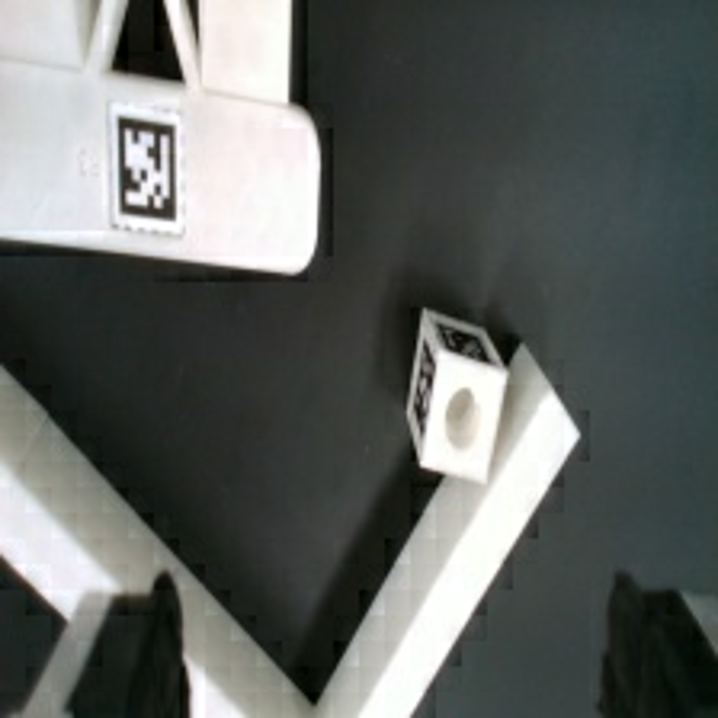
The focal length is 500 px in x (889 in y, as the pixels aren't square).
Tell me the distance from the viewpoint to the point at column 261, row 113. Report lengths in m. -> 0.182 m.
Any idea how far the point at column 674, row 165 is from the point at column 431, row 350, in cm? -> 12.3 cm.
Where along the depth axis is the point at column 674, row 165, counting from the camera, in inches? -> 9.1 in.
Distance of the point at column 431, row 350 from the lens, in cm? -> 21.5 cm.
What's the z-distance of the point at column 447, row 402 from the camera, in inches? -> 8.2 in.
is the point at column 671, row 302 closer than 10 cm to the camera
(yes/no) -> No.
